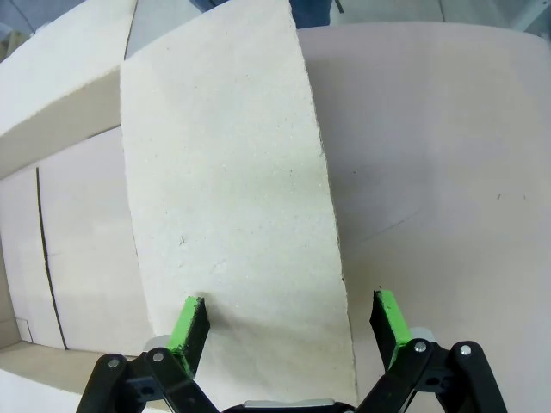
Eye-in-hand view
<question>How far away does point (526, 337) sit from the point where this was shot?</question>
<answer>Approximately 8.9 inches</answer>
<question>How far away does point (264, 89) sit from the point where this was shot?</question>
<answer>Approximately 5.1 inches</answer>
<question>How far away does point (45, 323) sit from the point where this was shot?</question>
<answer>Approximately 12.7 inches</answer>
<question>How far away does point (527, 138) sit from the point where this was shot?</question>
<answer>Approximately 8.9 inches</answer>
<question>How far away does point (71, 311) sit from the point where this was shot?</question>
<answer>Approximately 12.3 inches</answer>
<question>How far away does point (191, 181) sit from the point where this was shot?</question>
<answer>Approximately 5.8 inches</answer>
